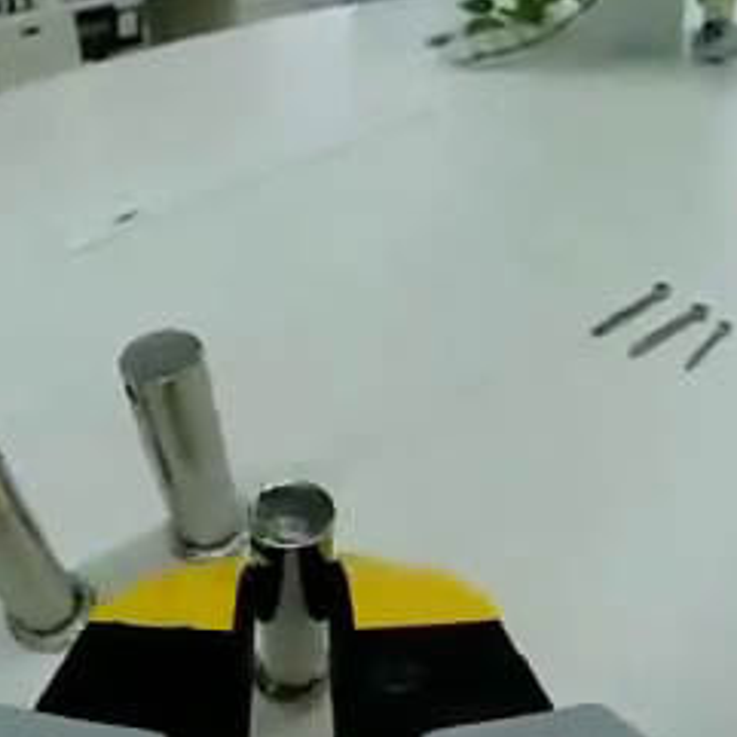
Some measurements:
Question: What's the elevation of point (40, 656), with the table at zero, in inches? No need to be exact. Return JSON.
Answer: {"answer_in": 0}

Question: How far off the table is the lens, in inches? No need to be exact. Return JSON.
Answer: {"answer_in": 6}

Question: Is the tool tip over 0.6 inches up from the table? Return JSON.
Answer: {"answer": true}

